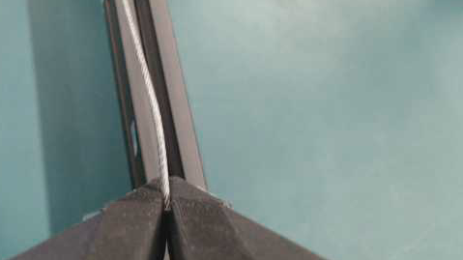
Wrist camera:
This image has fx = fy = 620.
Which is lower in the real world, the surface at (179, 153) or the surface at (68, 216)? The surface at (68, 216).
